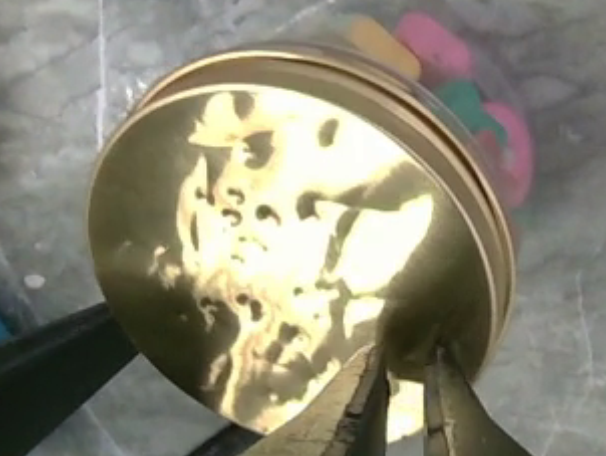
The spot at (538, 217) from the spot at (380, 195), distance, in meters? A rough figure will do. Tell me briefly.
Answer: Straight-line distance, the spot at (538, 217) to the spot at (380, 195): 0.08 meters.
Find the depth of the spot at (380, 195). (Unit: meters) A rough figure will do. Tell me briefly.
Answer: Relative to the camera, the spot at (380, 195) sits at a depth of 0.13 meters.
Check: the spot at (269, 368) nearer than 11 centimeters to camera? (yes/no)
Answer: No
